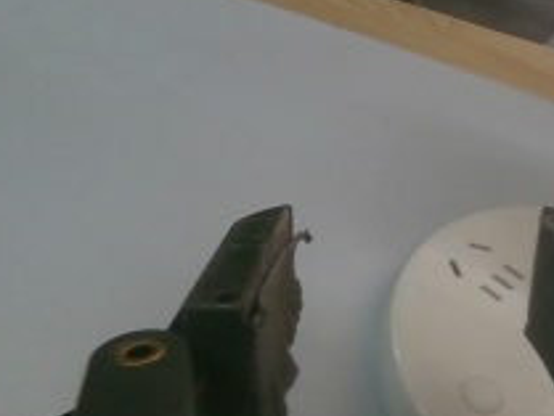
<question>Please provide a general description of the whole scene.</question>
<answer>Two dark gripper fingers extend into the view above a plain, pale blue-grey surface. A round white object with several dark slots lies at the lower right, partly hidden by one of the fingers. A strip of light wood crosses the upper right corner.</answer>
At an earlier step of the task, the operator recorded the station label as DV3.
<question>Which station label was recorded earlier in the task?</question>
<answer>DV3</answer>
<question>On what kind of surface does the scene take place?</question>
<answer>A plain, pale blue-grey surface.</answer>
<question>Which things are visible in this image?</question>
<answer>A dark gripper, a round white device with slots and a strip of light wood are visible.</answer>
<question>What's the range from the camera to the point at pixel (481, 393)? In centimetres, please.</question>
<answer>15.4</answer>
